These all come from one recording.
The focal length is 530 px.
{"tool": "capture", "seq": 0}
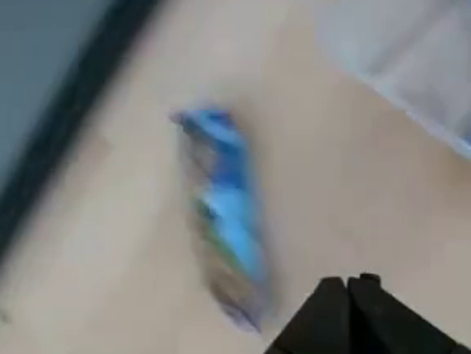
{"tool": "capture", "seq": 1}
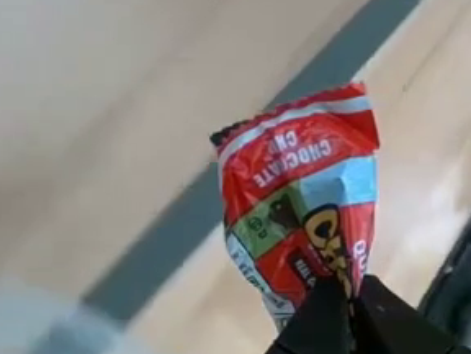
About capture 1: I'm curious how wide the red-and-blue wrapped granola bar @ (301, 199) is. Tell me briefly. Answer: I'd put it at 34mm.
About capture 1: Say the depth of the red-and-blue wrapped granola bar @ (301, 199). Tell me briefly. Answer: 105mm from the camera.
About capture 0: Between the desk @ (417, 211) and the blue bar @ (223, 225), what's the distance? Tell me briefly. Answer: About 111mm, straight-line.
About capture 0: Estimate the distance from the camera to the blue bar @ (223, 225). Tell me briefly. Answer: 311mm from the camera.
